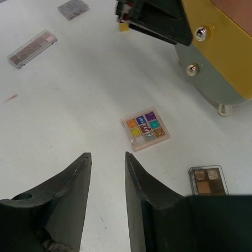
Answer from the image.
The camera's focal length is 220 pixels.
- Width across the multicoloured palette at (x=145, y=129), please. In cm, please.
- 7.1 cm
